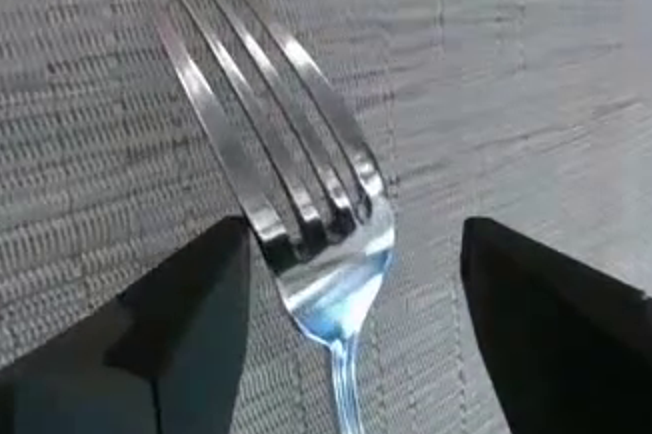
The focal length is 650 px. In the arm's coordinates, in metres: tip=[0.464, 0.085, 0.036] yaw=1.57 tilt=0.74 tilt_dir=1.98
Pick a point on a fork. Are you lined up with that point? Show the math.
Fork: pixel (327, 261)
Where the gripper would land, going straight down: (360, 249)
Error right in the image ≈ -0.005 m
Error up in the image ≈ -0.002 m
Image right, in the arm's axes = (cos(yaw), sin(yaw)) = (cos(1.57), sin(1.57)) = (0.001, 1.000)
Image up, in the arm's axes = (-sin(yaw), cos(yaw)) = (-1.000, 0.001)
Move = error right × image right + error up × image up = -0.005 × (0.001, 1.000) + (-0.002) × (-1.000, 0.001) = (0.002, -0.005) m
New position = tip + move = (0.464, 0.085) + (0.002, -0.005) = (0.466, 0.080) m
Length of the move = √(0.002² + (-0.005)²) = 0.005 m
Lined up (within 0.02 m)? 0.005 < 0.02, so yes
